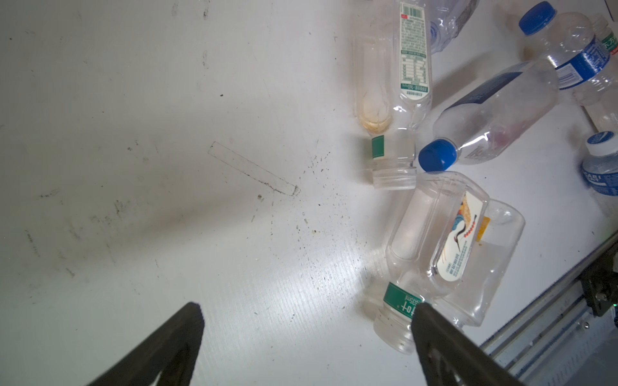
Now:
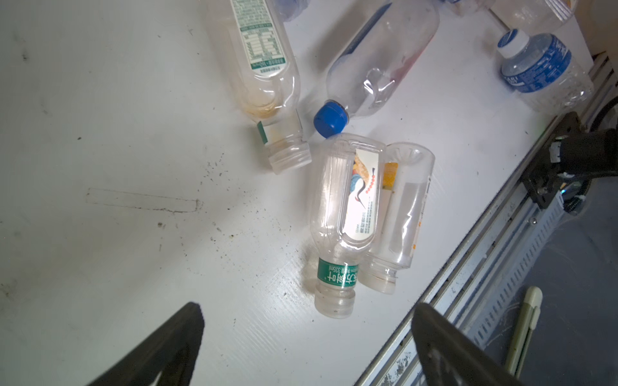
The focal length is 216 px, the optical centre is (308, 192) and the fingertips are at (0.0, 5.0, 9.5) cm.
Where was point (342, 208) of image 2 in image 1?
[441, 242]
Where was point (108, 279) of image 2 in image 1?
[202, 230]
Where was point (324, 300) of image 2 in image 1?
[391, 328]
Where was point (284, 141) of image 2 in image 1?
[394, 160]
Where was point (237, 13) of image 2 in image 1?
[402, 37]
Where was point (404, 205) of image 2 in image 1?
[487, 261]
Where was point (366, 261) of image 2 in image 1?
[442, 303]
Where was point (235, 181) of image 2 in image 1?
[332, 181]
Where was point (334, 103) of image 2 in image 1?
[447, 142]
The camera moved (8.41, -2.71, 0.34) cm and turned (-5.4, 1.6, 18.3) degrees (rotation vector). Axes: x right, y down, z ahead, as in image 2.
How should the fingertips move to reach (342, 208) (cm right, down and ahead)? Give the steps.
Match in image 1: (441, 242)
Lens distortion: small
Without the rotation = (441, 242) rotated by (5.4, -1.6, -18.3) degrees = (437, 179)
Parallax in x = 437 - 342 = 95 px
Pixels from centre = 437 - 308 = 129 px
Depth = (focal length * move right - pixels from centre * move ahead) / parallax = (216 * 8.41 - 129 * 0.34) / 95 = (1816.56 - 43.86) / 95 = 1772.7 / 95 = 18.7 cm
Right of the camera = (x - centre x) * depth / focal length = (342 - 308) * 18.7 / 216 = 2.9 cm
Down from the camera = (y - centre y) * depth / focal length = (208 - 192) * 18.7 / 216 = 1.4 cm
From the fingertips = (right, down, depth) - fingertips = (2.9, 1.4, 18.7) - (0.0, 5.0, 9.5) = (2.9, -3.6, 9.2) cm
If I closed now, would that point be between the fingertips? no
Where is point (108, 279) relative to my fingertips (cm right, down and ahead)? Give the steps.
Match in image 1: (202, 230)
Lens distortion: small
Without the rotation = (202, 230) rotated by (5.4, -1.6, -18.3) degrees = (211, 242)
Parallax in x = 211 - 108 = 103 px
Pixels from centre = 211 - 308 = -97 px
Depth = (focal length * move right - pixels from centre * move ahead) / parallax = (216 * 8.41 - (-97) * 0.34) / 103 = (1816.56 - (-32.98)) / 103 = 1849.54 / 103 = 18.0 cm
Right of the camera: about -16.7 cm
Down from the camera: about 6.8 cm
From the fingertips = (right, down, depth) - fingertips = (-16.7, 6.8, 18.0) - (0.0, 5.0, 9.5) = (-16.7, 1.8, 8.5) cm
If I closed now, would that point be between the fingertips? no
